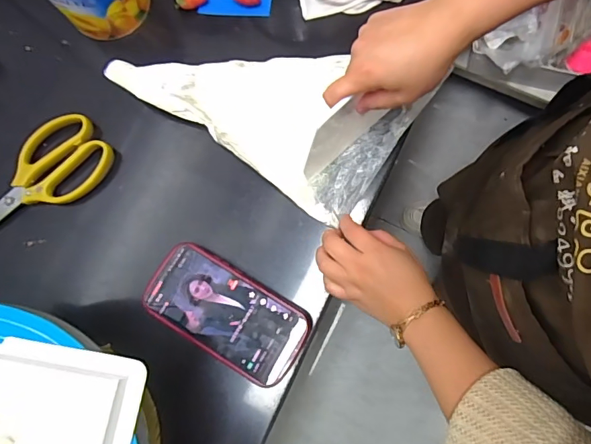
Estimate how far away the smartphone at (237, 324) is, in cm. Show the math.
Edges: (157, 270), (297, 357)
Real span across the view: about 17.0 cm
Apparent span = sqrt((297 - 157)^2 + (357 - 270)^2) = 165 px
Focal length: about 440 px
Distance from the camera = focal length * real span / apparent span = 440 * 17.0 / 165 = 45.3 cm
